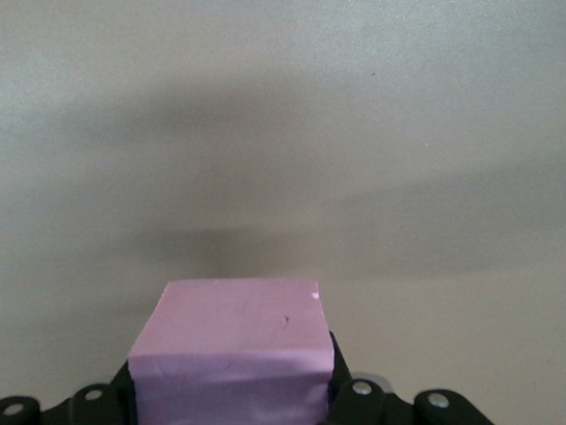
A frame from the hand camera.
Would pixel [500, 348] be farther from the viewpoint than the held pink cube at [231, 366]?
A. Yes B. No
A. Yes
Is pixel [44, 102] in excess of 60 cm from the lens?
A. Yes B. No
B. No
